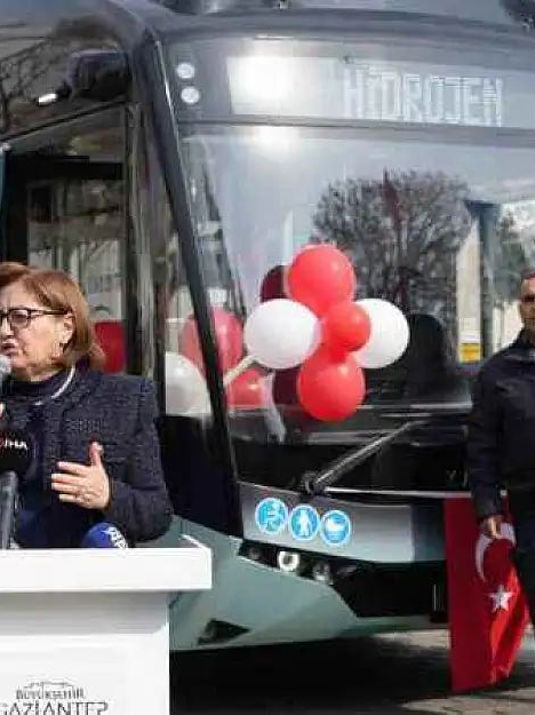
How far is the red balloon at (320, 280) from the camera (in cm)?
669.5
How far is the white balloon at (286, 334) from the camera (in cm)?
665.2
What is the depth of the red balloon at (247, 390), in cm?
686.3
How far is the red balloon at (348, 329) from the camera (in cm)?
662.9
